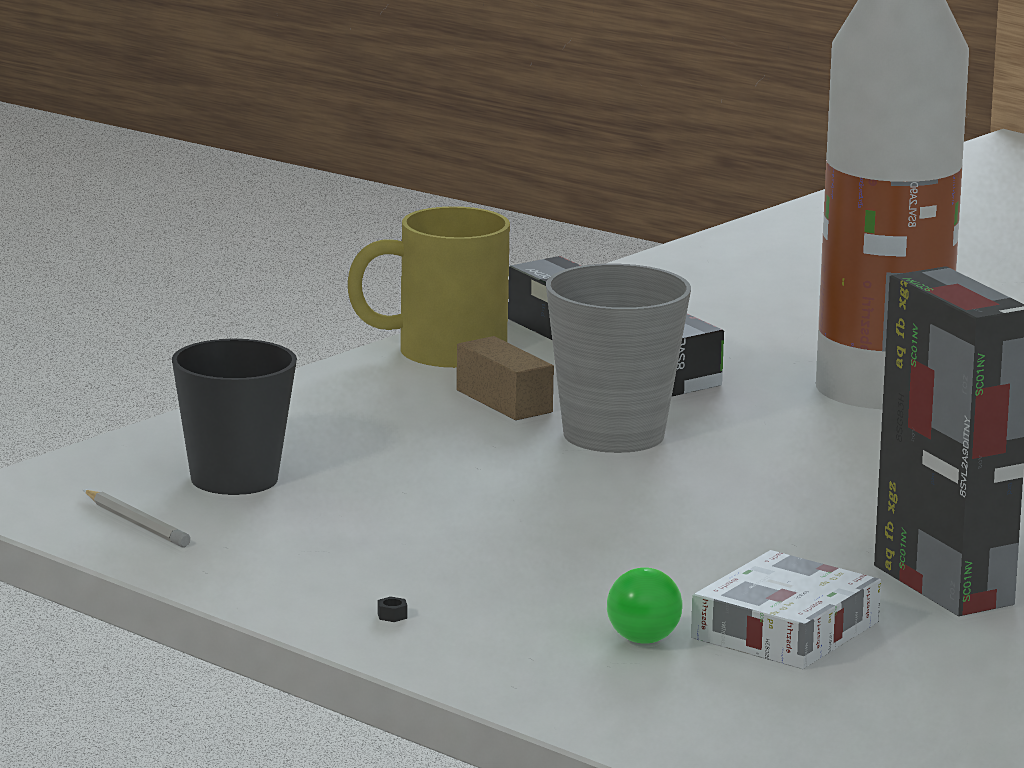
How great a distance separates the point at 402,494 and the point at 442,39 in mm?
3526

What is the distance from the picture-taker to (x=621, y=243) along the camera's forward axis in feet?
19.633

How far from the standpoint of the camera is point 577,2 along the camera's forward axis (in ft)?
19.540

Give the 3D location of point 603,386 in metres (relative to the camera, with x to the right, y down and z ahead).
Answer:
(0.057, 0.002, 2.676)

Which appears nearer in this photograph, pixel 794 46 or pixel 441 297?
pixel 441 297

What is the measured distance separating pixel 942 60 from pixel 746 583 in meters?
0.453

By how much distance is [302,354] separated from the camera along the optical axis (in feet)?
18.079

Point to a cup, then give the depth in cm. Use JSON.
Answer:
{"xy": [616, 352], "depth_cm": 266.4}

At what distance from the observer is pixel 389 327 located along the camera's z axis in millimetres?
2858

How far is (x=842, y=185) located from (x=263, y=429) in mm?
424

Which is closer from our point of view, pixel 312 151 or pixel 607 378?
pixel 607 378

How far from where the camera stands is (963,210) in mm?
3202

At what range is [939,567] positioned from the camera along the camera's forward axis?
2.464 meters

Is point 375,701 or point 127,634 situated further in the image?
point 127,634

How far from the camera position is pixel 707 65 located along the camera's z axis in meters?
5.866

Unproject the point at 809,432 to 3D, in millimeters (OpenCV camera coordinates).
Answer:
(191, 31, 2740)

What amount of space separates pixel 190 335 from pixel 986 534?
3205 mm

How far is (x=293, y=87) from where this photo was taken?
627.3 cm
